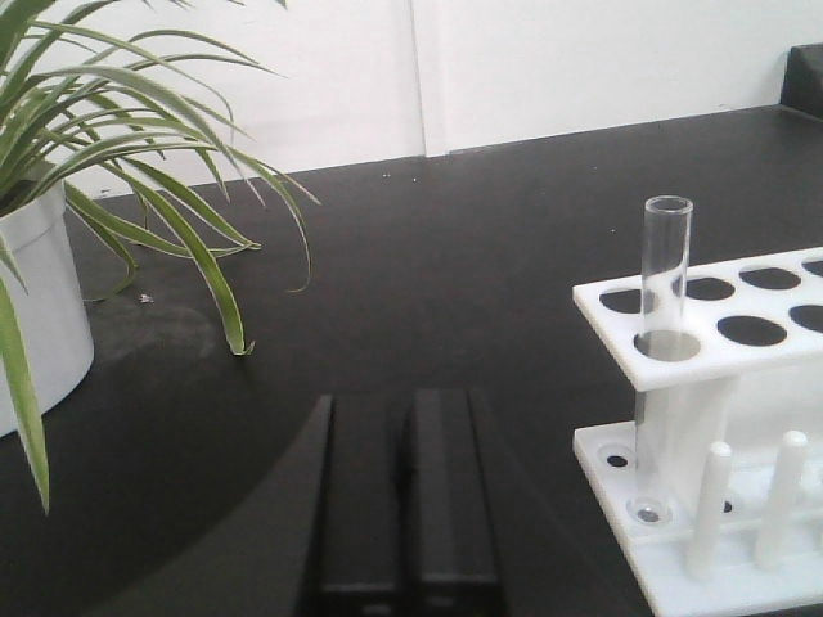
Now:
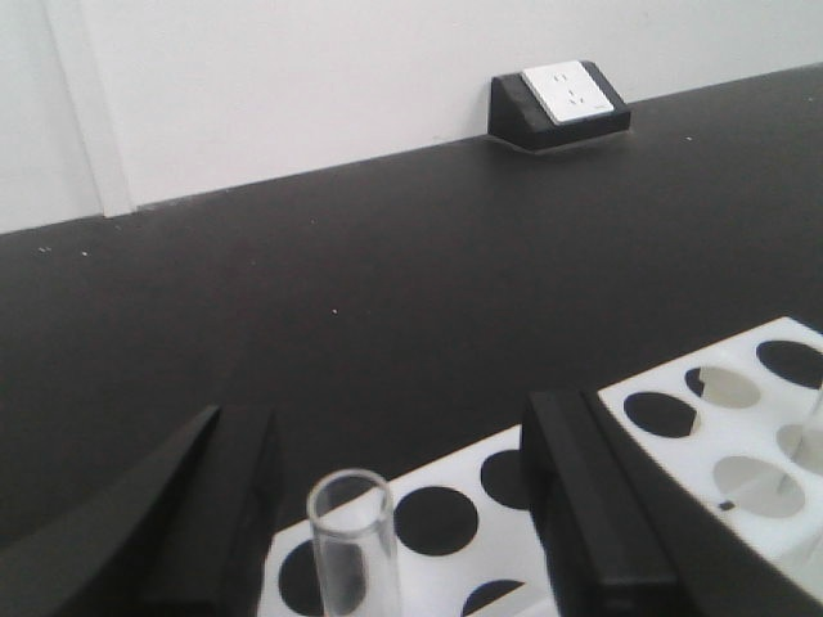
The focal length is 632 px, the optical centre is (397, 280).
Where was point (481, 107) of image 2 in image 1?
[775, 77]
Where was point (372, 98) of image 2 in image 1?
[662, 65]
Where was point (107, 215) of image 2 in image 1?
[428, 155]
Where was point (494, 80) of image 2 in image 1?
[793, 50]
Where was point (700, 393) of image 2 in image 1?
out of view
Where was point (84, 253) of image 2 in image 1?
[414, 180]
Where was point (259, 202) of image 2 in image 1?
[548, 152]
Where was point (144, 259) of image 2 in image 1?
[458, 185]
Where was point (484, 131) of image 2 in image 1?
[775, 101]
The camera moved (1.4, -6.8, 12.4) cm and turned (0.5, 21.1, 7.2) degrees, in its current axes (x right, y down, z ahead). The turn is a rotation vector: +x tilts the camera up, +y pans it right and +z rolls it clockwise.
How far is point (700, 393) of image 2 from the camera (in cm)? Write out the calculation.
Match in image 1: out of view, so can't triangulate
Estimated depth ≈ 21.5 cm
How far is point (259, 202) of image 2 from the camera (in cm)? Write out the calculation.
Match in image 1: (548, 152)
Lens distortion: small
With the camera's turn undone = (548, 152) rotated by (-0.5, -21.1, -7.2) degrees = (296, 157)
Shift in y = 157 - 202 = -45 px
Pixels from centre = 157 - 280 = -123 px
Depth = (focal length × move down - pixels from centre × move ahead) / shift = (632 × (-6.8) - (-123) × 12.4) / (-45) = (-4297.6 - (-1525.2)) / (-45) = -2772.4 / (-45) = 61.6 cm
